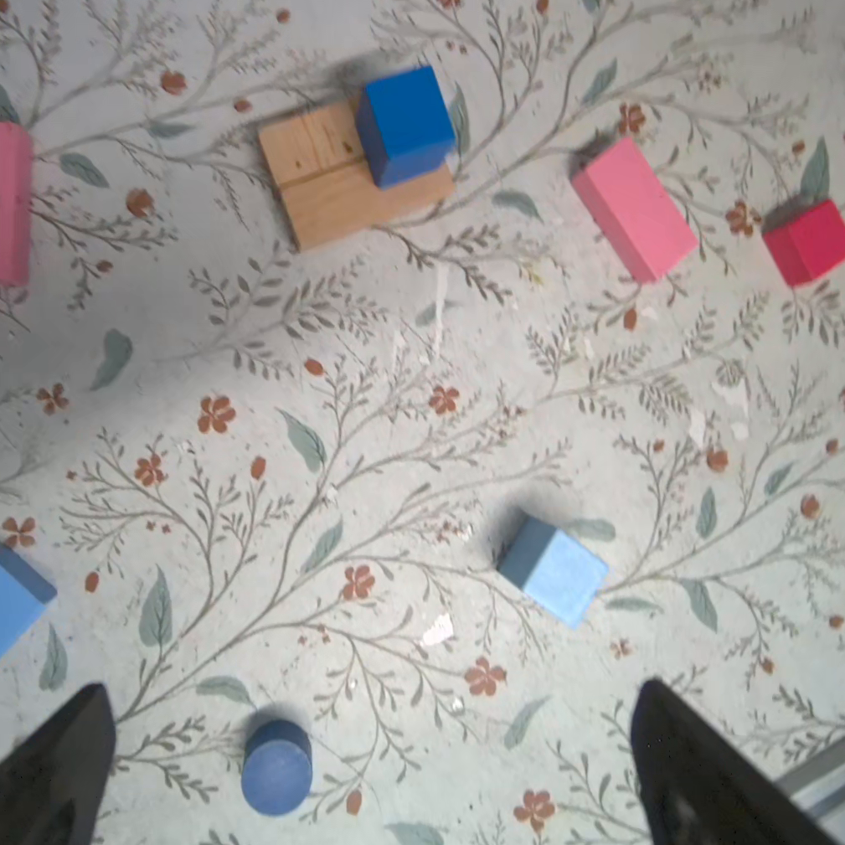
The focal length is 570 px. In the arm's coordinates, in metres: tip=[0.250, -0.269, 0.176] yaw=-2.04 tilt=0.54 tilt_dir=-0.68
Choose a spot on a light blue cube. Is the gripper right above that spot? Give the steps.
Light blue cube: at (547, 562)
Where the gripper would land: (320, 537)
Gap right in the picture ≈ 0.095 m
Gap up in the picture ≈ -0.008 m
Picture right, in the arm's axes = (cos(yaw), sin(yaw)) = (cos(-2.04), sin(-2.04)) = (-0.452, -0.892)
Picture up, in the arm's axes = (-sin(yaw), cos(yaw)) = (0.892, -0.452)
Move = gap right × picture right + gap up × picture up = 0.095 × (-0.452, -0.892) + (-0.008) × (0.892, -0.452) = (-0.050, -0.081) m
New position = tip + move = (0.250, -0.269) + (-0.050, -0.081) = (0.200, -0.350) m
Distance to move = √((-0.050)² + (-0.081)²) = 0.095 m
Lined up (within 0.02 m)? 0.095 ≥ 0.02, so no
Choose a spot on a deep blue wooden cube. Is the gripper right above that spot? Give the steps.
Deep blue wooden cube: at (401, 118)
Where the gripper would land: (320, 537)
Gap right in the picture ≈ 0.029 m
Gap up in the picture ≈ 0.159 m
Picture right, in the arm's axes = (cos(yaw), sin(yaw)) = (cos(-2.04), sin(-2.04)) = (-0.452, -0.892)
Picture up, in the arm's axes = (-sin(yaw), cos(yaw)) = (0.892, -0.452)
Move = gap right × picture right + gap up × picture up = 0.029 × (-0.452, -0.892) + 0.159 × (0.892, -0.452) = (0.129, -0.098) m
New position = tip + move = (0.250, -0.269) + (0.129, -0.098) = (0.379, -0.367) m
Distance to move = √(0.129² + (-0.098)²) = 0.162 m
Lined up (within 0.02 m)? 0.162 ≥ 0.02, so no
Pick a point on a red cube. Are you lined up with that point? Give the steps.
Red cube: at (809, 248)
Where the gripper would land: (320, 537)
Gap right in the picture ≈ 0.239 m
Gap up in the picture ≈ 0.129 m
Picture right, in the arm's axes = (cos(yaw), sin(yaw)) = (cos(-2.04), sin(-2.04)) = (-0.452, -0.892)
Picture up, in the arm's axes = (-sin(yaw), cos(yaw)) = (0.892, -0.452)
Move = gap right × picture right + gap up × picture up = 0.239 × (-0.452, -0.892) + 0.129 × (0.892, -0.452) = (0.007, -0.271) m
New position = tip + move = (0.250, -0.269) + (0.007, -0.271) = (0.257, -0.540) m
Distance to move = √(0.007² + (-0.271)²) = 0.271 m
Lined up (within 0.02 m)? 0.271 ≥ 0.02, so no
